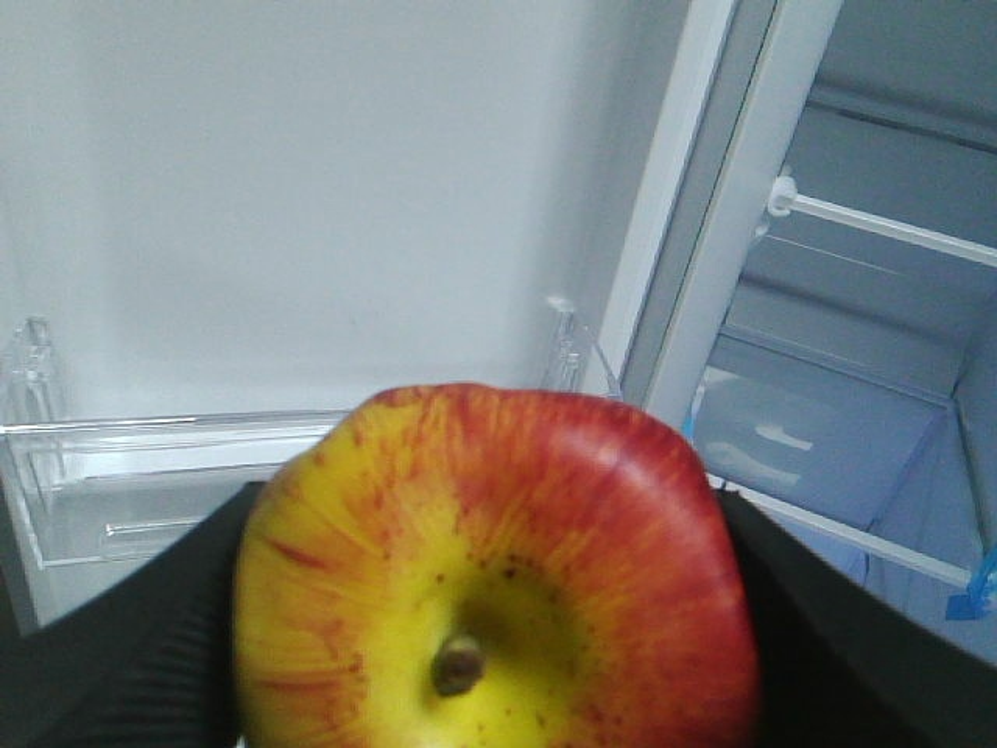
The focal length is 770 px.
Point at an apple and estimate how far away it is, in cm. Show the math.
Position in the image: (486, 568)
Edge pixels: (237, 565), (736, 565)
Span in pixels = 736 − 237 = 499 px
Real span ≈ 5.8 cm
Depth = focal length × real span ÷ span in pixels = 770 × 5.8 ÷ 499 = 8.9 cm
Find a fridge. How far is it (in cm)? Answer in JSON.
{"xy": [711, 214], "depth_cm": 40.3}
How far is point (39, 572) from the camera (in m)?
0.406
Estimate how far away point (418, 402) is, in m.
0.095
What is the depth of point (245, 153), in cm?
35.7
